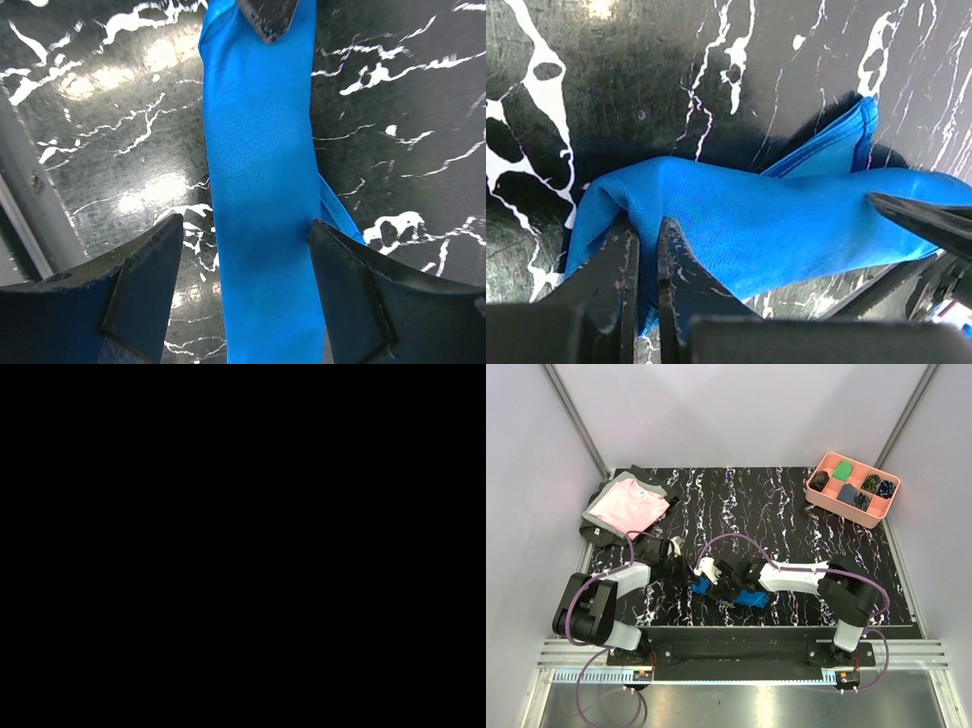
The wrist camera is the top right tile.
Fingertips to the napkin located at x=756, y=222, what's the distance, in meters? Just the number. 0.041
